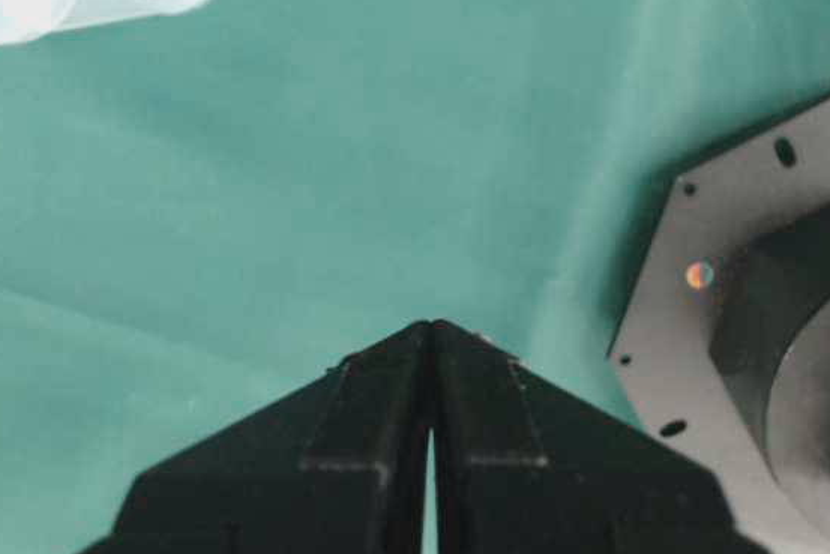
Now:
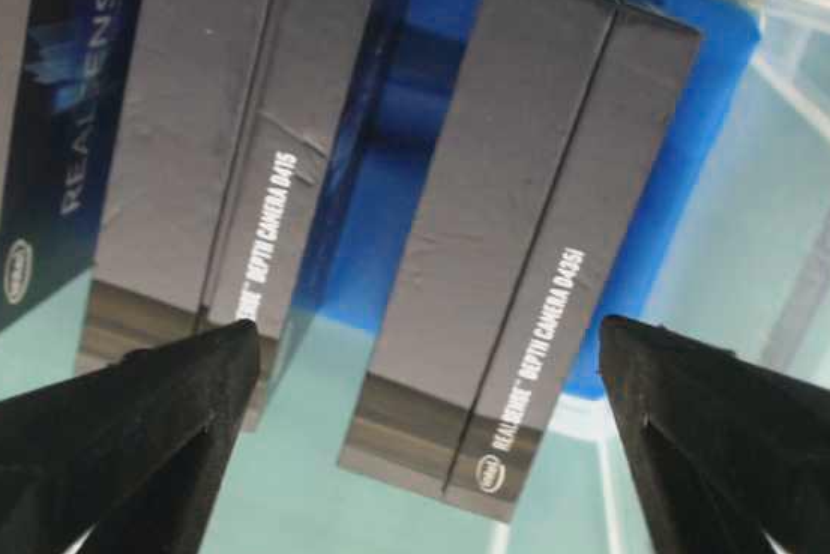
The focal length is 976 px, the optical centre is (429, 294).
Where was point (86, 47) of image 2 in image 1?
out of view
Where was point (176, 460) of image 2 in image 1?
on the gripper
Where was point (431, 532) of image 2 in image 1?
out of view
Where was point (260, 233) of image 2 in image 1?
out of view
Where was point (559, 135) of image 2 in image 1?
out of view
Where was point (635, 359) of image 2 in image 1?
on the gripper
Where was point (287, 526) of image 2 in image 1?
out of view
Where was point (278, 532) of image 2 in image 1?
out of view
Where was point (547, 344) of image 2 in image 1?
out of view
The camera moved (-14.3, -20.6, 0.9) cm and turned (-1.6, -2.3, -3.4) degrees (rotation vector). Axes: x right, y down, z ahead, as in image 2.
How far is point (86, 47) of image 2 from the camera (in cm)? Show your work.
Same point in image 1: out of view, so can't triangulate
Depth by eye ≈ 28.9 cm
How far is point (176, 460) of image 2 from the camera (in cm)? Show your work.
Same point in image 1: it moves with the camera, so can't triangulate
Depth by eye ≈ 13.3 cm
